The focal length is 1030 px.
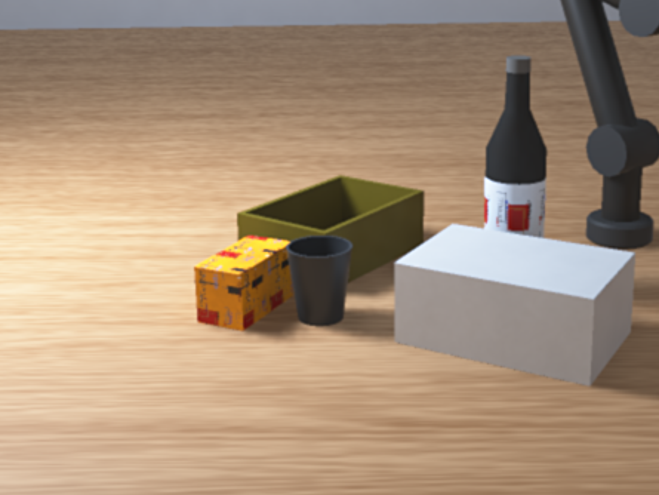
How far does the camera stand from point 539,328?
1.09 m

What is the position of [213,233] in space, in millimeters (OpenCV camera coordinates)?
(-176, -22, 1576)

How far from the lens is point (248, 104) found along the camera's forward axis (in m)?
2.50

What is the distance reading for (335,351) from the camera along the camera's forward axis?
3.844 feet

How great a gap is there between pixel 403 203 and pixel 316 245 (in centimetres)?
21.6

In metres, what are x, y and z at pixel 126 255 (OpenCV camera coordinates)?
(-0.290, 0.011, 1.490)

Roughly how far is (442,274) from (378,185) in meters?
0.41

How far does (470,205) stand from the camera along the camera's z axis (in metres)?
1.68

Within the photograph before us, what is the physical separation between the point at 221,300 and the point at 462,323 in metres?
0.29

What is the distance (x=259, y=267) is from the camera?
1.24 metres

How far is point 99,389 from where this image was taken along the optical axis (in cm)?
110.2

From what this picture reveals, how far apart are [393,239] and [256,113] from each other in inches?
40.95

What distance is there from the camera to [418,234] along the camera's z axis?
1488 mm

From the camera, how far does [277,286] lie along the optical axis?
129.0 cm
